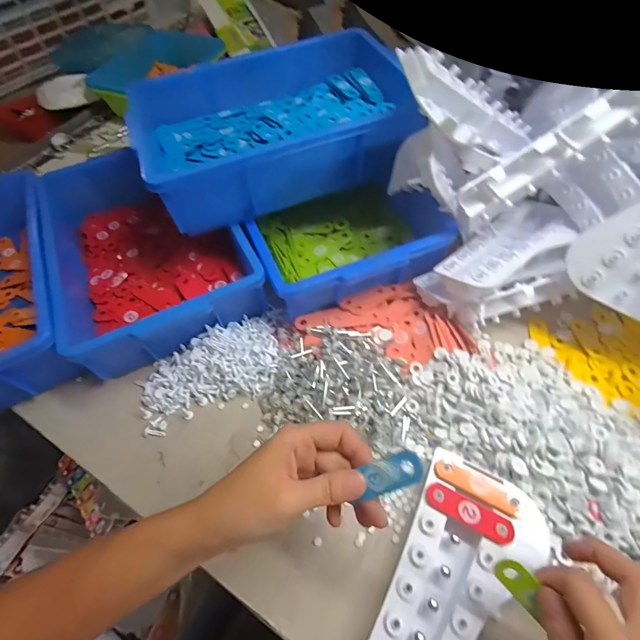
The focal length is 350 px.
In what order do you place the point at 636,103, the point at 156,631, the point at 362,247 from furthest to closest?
the point at 156,631, the point at 362,247, the point at 636,103

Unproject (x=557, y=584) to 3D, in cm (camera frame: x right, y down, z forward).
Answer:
(16.4, 18.2, 24.5)

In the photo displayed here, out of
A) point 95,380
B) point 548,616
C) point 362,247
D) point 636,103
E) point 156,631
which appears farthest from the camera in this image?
point 156,631

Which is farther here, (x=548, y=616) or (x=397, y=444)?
(x=397, y=444)

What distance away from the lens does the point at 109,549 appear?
0.847ft

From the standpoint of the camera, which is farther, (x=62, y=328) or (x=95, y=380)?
(x=95, y=380)

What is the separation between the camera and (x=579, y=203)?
0.448m

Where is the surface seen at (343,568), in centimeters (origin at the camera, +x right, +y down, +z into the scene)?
(2.3, 24.3, 34.7)

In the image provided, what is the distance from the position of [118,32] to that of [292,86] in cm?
87.0

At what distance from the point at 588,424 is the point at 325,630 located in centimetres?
33.2

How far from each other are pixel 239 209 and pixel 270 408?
25.9 cm

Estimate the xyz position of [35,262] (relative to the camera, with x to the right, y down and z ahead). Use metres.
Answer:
(-0.365, -0.073, 0.455)

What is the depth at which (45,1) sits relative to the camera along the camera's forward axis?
0.891 meters

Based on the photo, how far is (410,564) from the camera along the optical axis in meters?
0.320

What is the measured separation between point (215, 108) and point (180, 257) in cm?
24.1

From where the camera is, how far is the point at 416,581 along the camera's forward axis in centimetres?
31.3

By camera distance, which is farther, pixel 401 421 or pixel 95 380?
pixel 95 380

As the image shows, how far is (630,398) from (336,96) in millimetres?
575

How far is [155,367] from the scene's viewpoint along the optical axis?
0.478 meters

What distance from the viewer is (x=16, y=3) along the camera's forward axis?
0.860 m

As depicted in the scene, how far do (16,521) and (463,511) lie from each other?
41.48 inches

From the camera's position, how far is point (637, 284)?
40.0 cm

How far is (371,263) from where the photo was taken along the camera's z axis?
437 millimetres
